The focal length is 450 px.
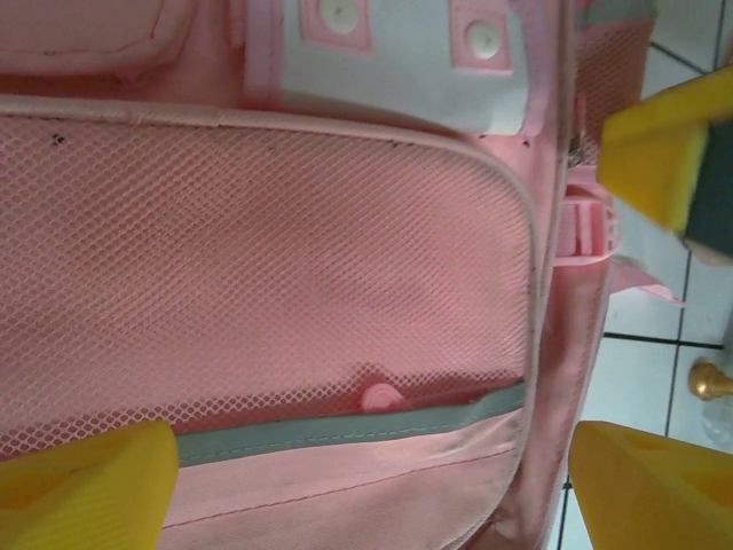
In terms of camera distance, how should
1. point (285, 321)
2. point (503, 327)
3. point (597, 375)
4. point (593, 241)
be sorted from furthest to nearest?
1. point (597, 375)
2. point (593, 241)
3. point (503, 327)
4. point (285, 321)

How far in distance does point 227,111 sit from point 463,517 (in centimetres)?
16.1

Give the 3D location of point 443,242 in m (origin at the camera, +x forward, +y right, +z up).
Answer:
(0.156, 0.027, 0.012)

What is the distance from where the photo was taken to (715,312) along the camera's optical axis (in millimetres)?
353

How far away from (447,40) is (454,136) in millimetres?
33

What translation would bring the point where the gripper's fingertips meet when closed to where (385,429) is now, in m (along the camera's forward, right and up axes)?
(0.055, 0.005, -0.015)

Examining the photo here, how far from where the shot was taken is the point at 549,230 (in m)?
0.193

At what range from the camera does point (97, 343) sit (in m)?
0.116

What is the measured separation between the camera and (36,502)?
6.4cm

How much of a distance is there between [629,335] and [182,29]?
1.036 feet

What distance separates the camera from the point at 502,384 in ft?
0.560

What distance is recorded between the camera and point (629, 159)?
0.153 m

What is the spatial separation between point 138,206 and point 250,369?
54mm

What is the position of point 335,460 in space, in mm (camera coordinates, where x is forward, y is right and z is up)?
(143, -9, -58)

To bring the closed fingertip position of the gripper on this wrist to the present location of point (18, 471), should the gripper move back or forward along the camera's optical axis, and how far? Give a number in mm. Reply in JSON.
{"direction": "back", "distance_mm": 24}

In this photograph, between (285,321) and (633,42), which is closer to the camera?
(285,321)

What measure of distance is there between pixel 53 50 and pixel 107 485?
0.358ft

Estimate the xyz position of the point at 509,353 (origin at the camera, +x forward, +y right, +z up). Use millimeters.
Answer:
(171, 55, -29)

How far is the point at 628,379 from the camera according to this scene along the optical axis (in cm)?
31.1

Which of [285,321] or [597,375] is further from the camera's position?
[597,375]

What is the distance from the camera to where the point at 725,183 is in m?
0.132

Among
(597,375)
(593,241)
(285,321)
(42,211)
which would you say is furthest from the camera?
(597,375)

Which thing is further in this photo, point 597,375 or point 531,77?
point 597,375

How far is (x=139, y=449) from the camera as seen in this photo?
78 millimetres

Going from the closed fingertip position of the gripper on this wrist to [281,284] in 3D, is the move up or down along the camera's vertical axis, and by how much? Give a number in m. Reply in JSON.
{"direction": "up", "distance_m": 0.032}

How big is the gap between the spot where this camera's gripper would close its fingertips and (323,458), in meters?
0.054

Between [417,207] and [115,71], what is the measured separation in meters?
0.096
